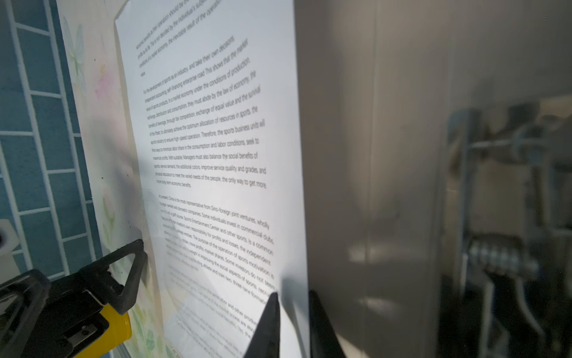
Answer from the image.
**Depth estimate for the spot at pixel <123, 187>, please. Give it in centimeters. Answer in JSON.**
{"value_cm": 25}

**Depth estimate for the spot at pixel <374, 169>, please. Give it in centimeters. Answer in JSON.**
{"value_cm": 7}

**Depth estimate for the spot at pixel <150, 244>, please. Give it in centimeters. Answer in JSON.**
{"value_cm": 22}

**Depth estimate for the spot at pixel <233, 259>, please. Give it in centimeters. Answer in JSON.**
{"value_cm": 13}

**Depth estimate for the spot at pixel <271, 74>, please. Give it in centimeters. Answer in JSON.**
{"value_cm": 8}

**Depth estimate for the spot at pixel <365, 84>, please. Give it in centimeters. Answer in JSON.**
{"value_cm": 7}

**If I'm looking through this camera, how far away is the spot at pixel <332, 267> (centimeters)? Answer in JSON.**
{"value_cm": 8}

